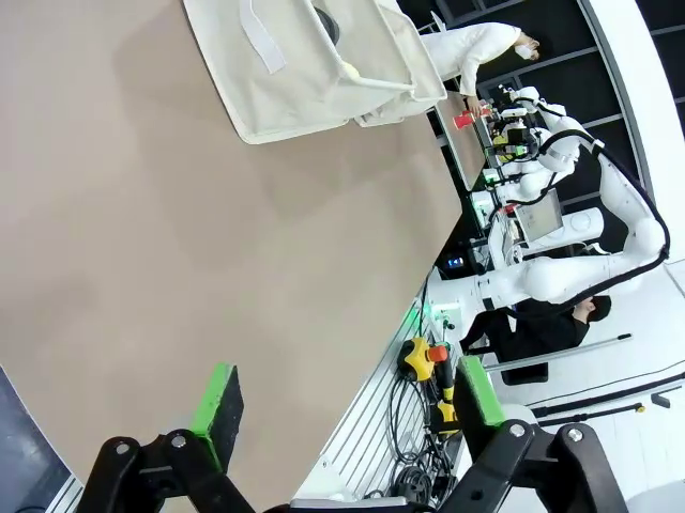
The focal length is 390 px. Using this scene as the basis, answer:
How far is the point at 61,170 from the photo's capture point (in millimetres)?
218

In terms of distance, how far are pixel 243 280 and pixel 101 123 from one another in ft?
0.615

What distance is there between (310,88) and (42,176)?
0.248m

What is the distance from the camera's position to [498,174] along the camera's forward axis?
2560mm

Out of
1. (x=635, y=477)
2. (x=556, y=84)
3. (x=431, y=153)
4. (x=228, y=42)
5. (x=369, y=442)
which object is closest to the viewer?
(x=228, y=42)

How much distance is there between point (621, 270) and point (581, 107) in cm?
364.4

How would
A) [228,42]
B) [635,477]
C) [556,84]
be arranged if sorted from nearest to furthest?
[228,42]
[635,477]
[556,84]

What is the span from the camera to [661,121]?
270.3 centimetres

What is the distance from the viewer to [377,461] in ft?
2.284

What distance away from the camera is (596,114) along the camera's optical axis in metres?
3.358

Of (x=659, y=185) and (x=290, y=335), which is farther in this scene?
(x=659, y=185)

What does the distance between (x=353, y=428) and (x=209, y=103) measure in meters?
0.579

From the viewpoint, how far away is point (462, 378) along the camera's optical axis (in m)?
0.135

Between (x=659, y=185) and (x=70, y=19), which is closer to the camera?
(x=70, y=19)

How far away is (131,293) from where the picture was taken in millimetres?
249

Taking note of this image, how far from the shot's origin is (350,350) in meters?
0.466

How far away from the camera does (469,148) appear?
2.393m

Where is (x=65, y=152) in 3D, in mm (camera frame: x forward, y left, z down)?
(222, 200, -80)

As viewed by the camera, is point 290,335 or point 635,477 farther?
point 635,477

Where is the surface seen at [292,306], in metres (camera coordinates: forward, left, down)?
(0.397, 0.052, 0.045)

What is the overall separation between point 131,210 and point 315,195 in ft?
0.850

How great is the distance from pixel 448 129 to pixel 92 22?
205.8cm

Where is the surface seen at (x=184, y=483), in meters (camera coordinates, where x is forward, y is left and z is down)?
(0.083, 0.041, 0.057)
